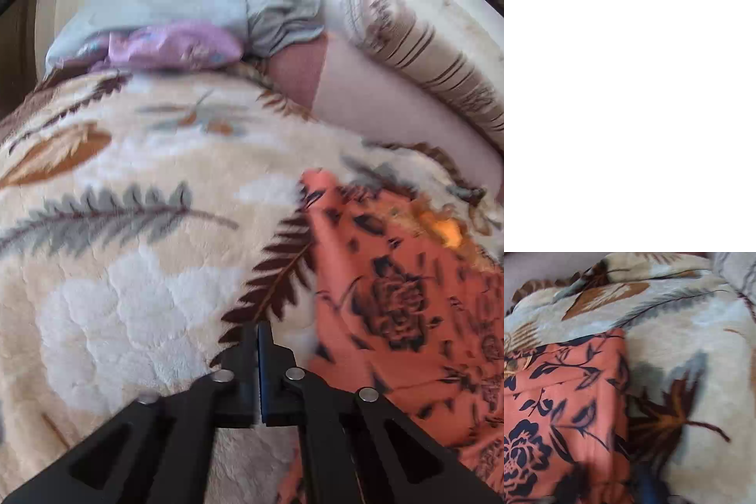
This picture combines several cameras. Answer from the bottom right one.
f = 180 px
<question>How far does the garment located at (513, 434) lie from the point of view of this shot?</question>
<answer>12.3 centimeters</answer>
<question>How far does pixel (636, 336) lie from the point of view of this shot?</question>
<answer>20.8 centimeters</answer>
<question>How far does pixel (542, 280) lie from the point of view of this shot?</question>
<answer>32.1 centimeters</answer>
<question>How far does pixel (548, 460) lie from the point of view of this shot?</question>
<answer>10.8 centimeters</answer>
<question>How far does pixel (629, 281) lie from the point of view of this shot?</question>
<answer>32.7 centimeters</answer>
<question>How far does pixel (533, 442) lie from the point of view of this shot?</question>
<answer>11.7 centimeters</answer>
